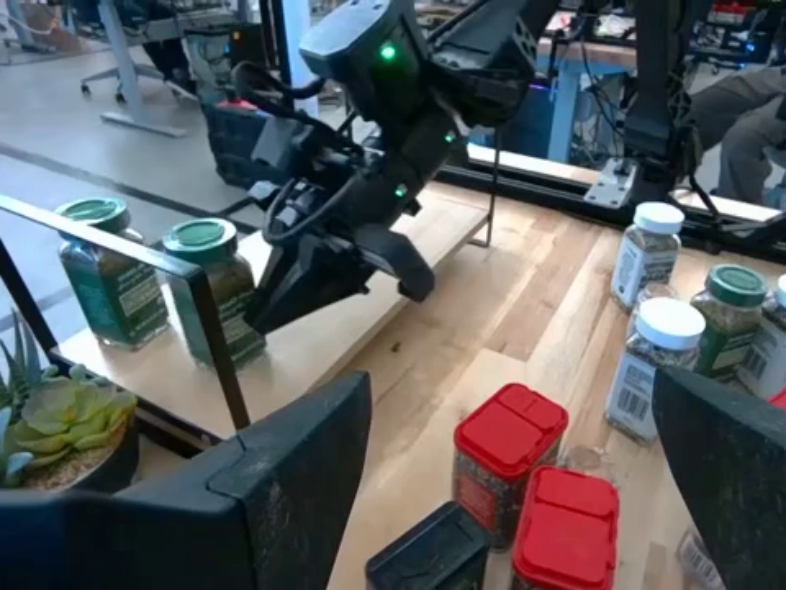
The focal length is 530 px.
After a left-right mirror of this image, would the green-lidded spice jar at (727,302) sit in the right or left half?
left
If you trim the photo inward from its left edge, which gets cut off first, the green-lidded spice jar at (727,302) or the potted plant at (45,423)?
the potted plant
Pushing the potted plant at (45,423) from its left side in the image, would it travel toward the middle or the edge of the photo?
the middle
